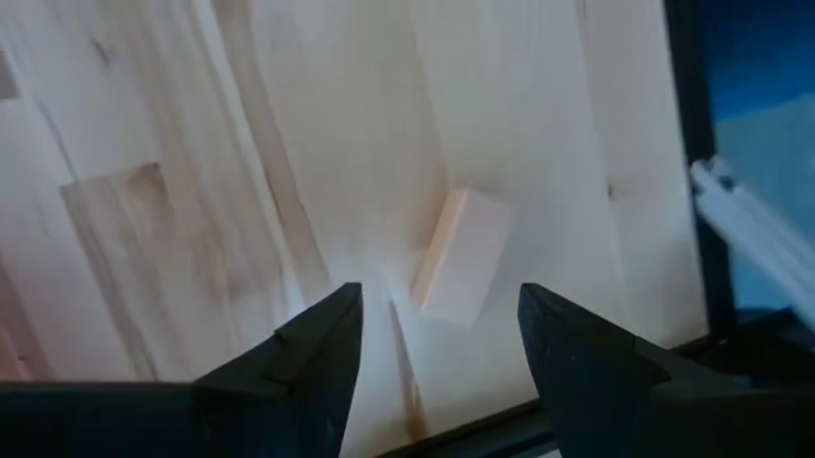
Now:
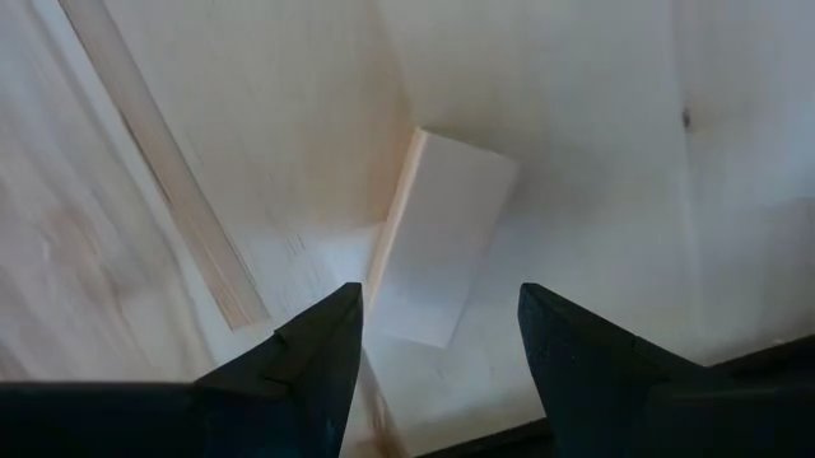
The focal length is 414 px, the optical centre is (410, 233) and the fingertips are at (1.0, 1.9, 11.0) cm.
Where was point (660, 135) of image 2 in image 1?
[595, 200]
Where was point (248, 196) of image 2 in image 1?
[339, 225]
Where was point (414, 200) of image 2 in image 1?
[453, 230]
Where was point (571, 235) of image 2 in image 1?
[544, 261]
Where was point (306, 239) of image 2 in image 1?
[372, 258]
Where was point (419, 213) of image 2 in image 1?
[456, 238]
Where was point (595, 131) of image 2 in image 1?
[557, 194]
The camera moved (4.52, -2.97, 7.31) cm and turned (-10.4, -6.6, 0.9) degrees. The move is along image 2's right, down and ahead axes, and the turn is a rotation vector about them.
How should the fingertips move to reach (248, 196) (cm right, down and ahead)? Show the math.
Match in image 1: (339, 225)
Lens distortion: small
With the camera's turn undone = (339, 225) rotated by (10.4, 6.6, -0.9) degrees = (386, 150)
Shift in x = 386 - 248 = 138 px
Pixels from centre = 386 - 410 = -24 px
Depth = (focal length * move right - pixels from centre * move ahead) / shift = (414 * 4.52 - (-24) * 7.31) / 138 = (1871.28 - (-175.44)) / 138 = 2046.72 / 138 = 14.8 cm
Right of the camera = (x - centre x) * depth / focal length = (248 - 410) * 14.8 / 414 = -5.8 cm
Down from the camera = (y - centre y) * depth / focal length = (196 - 233) * 14.8 / 414 = -1.3 cm
From the fingertips = (right, down, depth) - fingertips = (-5.8, -1.3, 14.8) - (1.0, 1.9, 11.0) = (-6.8, -3.2, 3.8) cm
Would the fingertips close on that exact spot? no
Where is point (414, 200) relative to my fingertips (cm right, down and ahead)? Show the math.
Match in image 1: (453, 230)
Lens distortion: small
With the camera's turn undone = (453, 230) rotated by (10.4, 6.6, -0.9) degrees = (503, 152)
Shift in x = 503 - 414 = 89 px
Pixels from centre = 503 - 410 = 93 px
Depth = (focal length * move right - pixels from centre * move ahead) / shift = (414 * 4.52 - 93 * 7.31) / 89 = (1871.28 - 679.83) / 89 = 1191.45 / 89 = 13.4 cm
Right of the camera = (x - centre x) * depth / focal length = (414 - 410) * 13.4 / 414 = 0.1 cm
Down from the camera = (y - centre y) * depth / focal length = (200 - 233) * 13.4 / 414 = -1.1 cm
From the fingertips = (right, down, depth) - fingertips = (0.1, -1.1, 13.4) - (1.0, 1.9, 11.0) = (-0.9, -3.0, 2.4) cm
Would the fingertips close on that exact spot? no
